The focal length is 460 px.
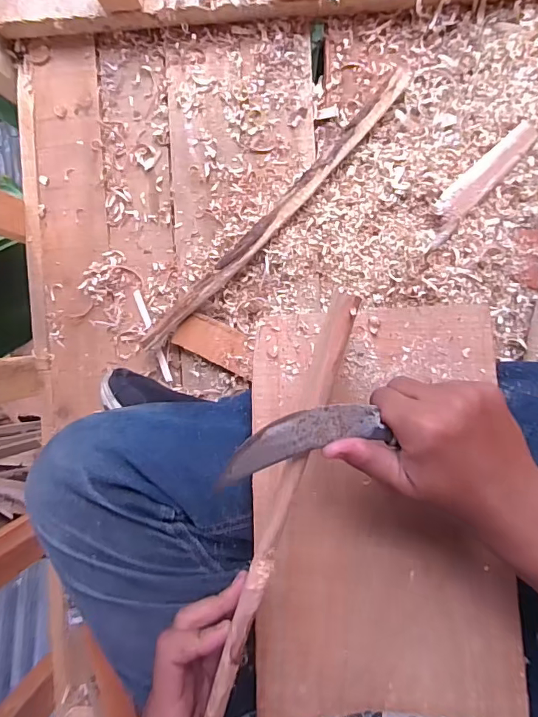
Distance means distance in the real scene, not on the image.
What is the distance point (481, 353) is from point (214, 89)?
433 mm

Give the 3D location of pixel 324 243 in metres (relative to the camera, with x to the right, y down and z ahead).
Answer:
(0.066, -0.138, 0.538)

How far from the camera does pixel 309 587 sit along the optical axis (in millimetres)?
383

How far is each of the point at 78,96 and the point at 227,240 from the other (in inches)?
10.18

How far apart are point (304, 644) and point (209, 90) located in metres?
0.58

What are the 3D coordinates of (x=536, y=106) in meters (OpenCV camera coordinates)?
(0.301, -0.285, 0.491)

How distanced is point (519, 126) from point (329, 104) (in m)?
0.22

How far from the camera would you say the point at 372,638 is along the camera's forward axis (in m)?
0.37

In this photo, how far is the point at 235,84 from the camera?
1.745 ft

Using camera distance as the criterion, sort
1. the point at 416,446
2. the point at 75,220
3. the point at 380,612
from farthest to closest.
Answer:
the point at 75,220 → the point at 380,612 → the point at 416,446

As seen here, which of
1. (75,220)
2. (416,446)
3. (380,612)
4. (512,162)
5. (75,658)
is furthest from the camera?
(75,658)

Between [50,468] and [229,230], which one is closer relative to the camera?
[50,468]

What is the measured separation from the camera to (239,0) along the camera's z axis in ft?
1.59

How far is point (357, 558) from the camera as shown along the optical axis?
1.235ft

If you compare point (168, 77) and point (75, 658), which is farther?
point (75, 658)

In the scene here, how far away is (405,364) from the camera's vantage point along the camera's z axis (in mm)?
379

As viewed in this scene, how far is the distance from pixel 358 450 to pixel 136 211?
1.427 feet

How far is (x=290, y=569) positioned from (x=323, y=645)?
60 millimetres

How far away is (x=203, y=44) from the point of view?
0.53m

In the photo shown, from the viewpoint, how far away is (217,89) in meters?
0.54

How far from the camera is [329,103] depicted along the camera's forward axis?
0.53 meters

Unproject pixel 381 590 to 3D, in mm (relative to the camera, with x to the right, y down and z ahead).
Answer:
(88, 179, 374)
